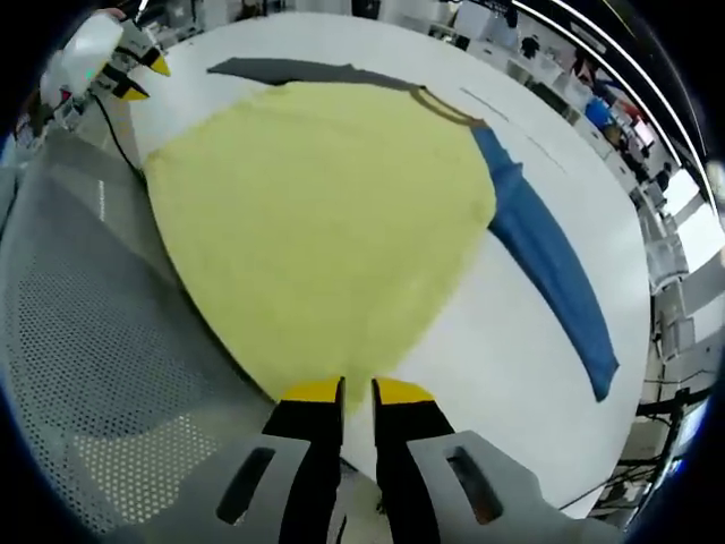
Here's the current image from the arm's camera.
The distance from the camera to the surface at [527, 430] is 5.5 in.
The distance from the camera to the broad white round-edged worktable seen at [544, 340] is 6.9 in.
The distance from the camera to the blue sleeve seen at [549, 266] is 8.2 in.
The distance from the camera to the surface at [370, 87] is 11.6 in.
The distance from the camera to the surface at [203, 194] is 7.4 in.
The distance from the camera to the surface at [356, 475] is 4.8 in.
